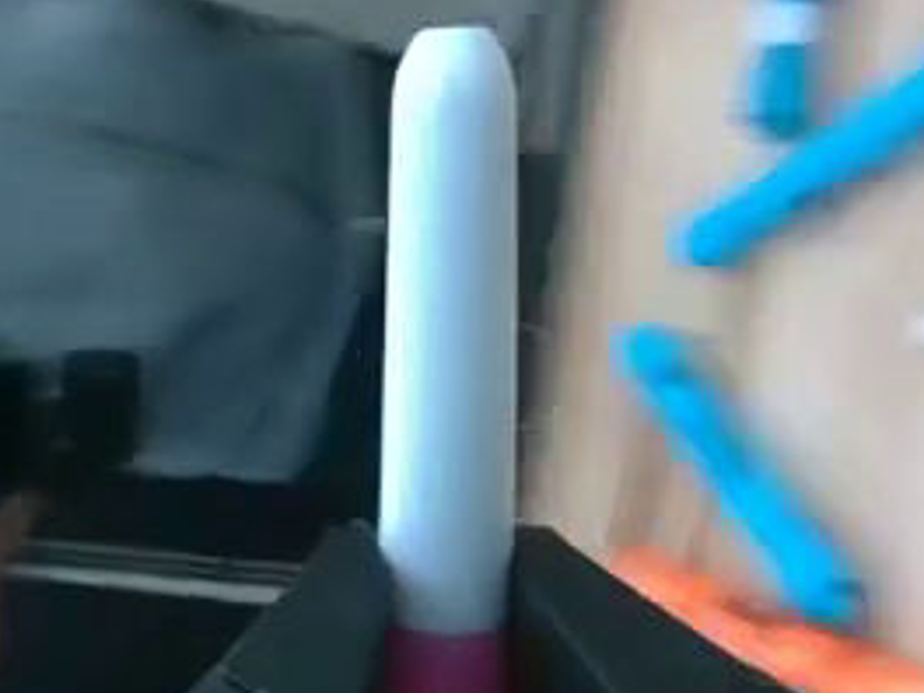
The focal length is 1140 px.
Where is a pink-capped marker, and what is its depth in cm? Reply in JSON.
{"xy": [449, 271], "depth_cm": 9.6}
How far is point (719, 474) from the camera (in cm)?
34.0
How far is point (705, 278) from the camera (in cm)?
38.1
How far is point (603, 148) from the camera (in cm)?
44.9
